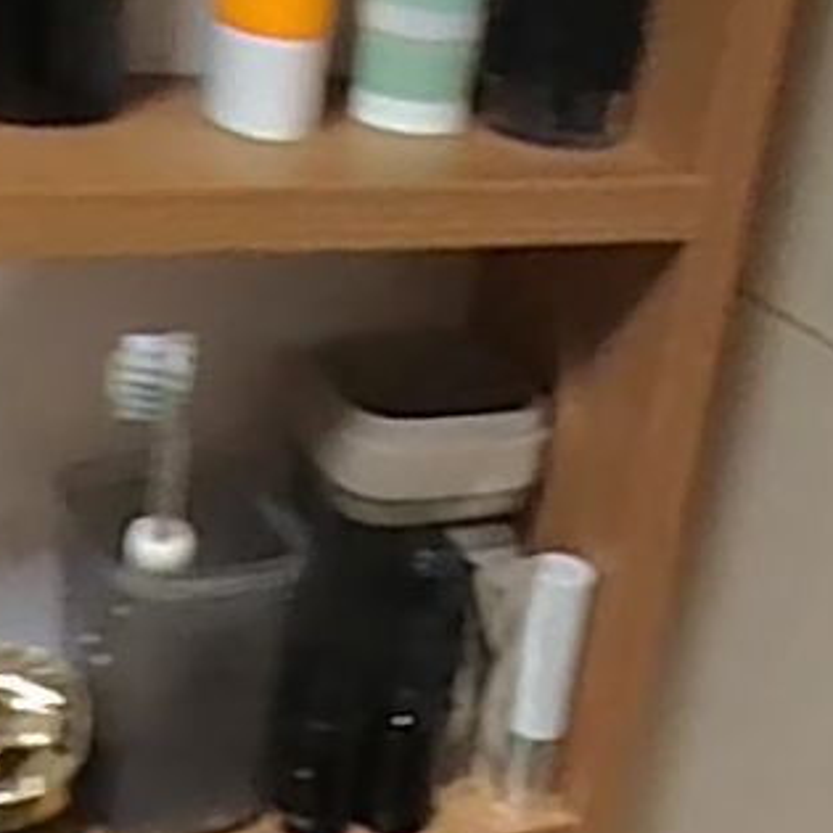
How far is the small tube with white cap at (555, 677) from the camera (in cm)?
49.1
